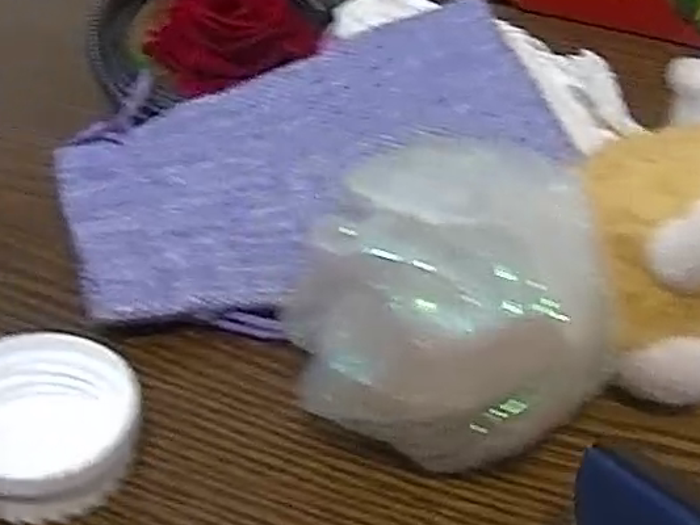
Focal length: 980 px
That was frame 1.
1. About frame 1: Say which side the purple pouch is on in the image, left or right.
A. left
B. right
A.
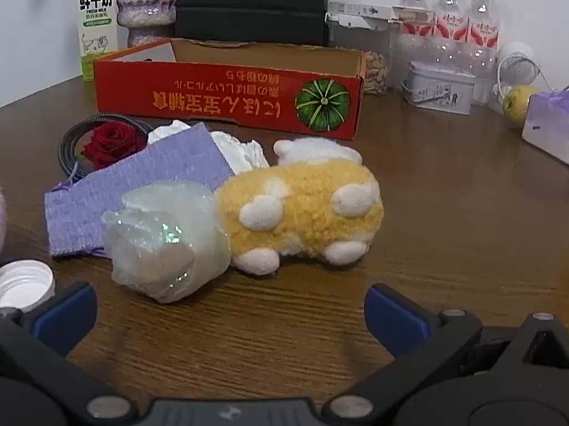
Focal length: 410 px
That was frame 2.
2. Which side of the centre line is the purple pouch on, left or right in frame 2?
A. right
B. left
A.
